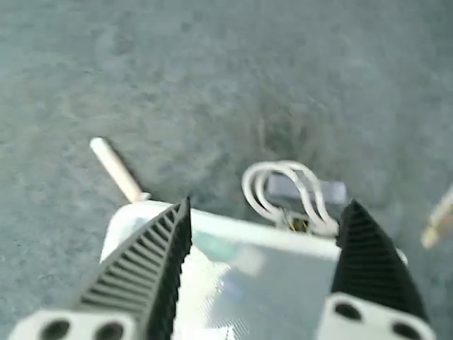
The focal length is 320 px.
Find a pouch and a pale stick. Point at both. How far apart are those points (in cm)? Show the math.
Pouch: pixel (268, 283), depth ≈ 25.2 cm
Pale stick: pixel (117, 170), depth ≈ 26.0 cm
Gap in the image plane ≈ 15.1 cm
Depth gap = 26.0 − 25.2 = 0.8 cm
Total distance = √(gap in the image plane² + depth gap²) = √(15.1² + 0.8²) = 15.1 cm
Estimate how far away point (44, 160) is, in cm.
27.3
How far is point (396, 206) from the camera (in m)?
0.262
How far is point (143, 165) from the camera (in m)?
0.269
